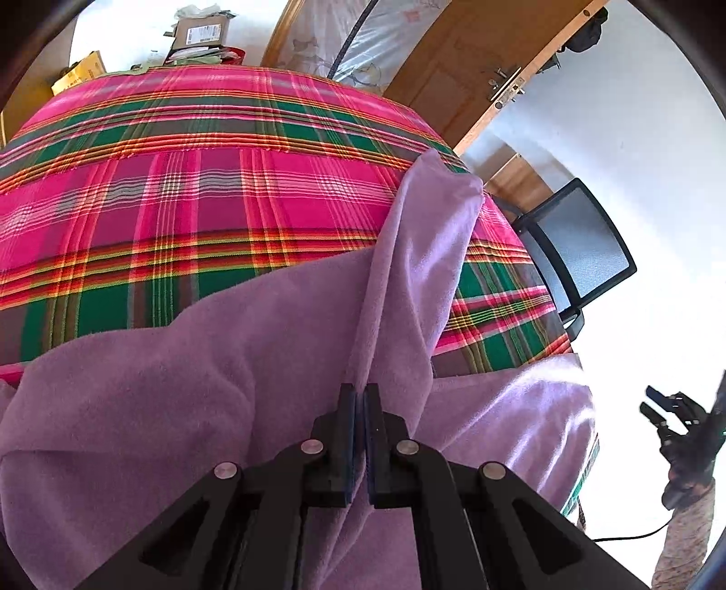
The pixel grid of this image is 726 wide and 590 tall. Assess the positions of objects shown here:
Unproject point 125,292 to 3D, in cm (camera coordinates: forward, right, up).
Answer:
(11.1, -12.8, 1.5)

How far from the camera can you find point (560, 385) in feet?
0.813

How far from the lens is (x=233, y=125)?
20.7cm

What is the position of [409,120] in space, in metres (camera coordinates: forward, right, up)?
(0.430, 0.094, 0.382)

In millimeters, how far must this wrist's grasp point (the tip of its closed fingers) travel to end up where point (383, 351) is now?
26

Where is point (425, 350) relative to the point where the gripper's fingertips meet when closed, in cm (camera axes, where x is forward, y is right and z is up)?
(2.7, 3.8, 1.7)

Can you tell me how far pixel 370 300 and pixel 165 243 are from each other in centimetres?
12.9

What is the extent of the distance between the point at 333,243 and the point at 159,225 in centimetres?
12.1

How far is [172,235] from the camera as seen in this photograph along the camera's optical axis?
0.137 meters

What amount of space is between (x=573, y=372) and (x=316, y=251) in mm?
330

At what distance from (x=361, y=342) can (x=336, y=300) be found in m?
0.027

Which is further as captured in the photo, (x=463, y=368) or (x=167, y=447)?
(x=463, y=368)

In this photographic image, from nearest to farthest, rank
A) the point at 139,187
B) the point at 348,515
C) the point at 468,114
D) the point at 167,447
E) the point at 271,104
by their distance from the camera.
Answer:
1. the point at 167,447
2. the point at 348,515
3. the point at 139,187
4. the point at 271,104
5. the point at 468,114

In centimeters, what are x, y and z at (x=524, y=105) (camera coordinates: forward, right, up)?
(84.2, 76.9, 100.1)

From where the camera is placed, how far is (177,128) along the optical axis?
0.572ft

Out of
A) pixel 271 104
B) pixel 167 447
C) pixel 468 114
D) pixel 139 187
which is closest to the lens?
pixel 167 447

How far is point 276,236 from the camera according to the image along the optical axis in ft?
0.562

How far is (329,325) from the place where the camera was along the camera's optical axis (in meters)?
0.139

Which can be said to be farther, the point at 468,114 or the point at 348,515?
the point at 468,114

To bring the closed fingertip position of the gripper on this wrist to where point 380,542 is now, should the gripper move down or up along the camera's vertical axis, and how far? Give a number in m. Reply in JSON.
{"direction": "down", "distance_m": 0.078}

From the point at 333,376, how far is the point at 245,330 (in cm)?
4.5

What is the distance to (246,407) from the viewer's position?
0.332 feet

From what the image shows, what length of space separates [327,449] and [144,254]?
0.148m

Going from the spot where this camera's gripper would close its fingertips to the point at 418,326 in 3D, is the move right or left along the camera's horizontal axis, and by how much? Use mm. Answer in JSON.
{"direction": "right", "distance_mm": 34}

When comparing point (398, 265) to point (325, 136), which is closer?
point (398, 265)

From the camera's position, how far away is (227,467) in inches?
2.51

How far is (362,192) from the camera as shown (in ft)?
0.772
